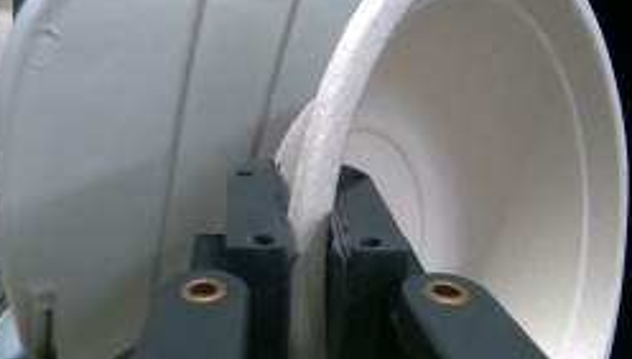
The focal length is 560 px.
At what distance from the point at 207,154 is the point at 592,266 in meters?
0.147

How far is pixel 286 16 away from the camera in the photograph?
0.153 meters

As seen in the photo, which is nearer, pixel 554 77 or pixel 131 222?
pixel 131 222

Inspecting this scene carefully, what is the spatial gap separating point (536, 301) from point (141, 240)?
146 mm

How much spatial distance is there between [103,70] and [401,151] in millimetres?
112

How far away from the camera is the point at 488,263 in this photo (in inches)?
8.56

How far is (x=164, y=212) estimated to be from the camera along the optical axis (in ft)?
0.492

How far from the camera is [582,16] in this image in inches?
7.33

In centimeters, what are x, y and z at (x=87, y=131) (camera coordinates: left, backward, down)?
(5.3, -12.3, -1.1)

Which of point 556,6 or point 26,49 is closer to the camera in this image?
point 26,49

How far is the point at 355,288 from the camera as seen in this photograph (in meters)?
0.086

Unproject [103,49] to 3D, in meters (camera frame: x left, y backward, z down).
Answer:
(0.047, -0.118, -0.028)

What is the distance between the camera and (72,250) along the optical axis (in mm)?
131

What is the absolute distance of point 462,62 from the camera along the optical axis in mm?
190

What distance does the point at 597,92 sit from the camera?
0.203 metres

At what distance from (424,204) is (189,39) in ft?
0.371

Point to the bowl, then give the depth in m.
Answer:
[508, 166], 0.214 m

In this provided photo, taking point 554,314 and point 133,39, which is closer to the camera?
point 133,39
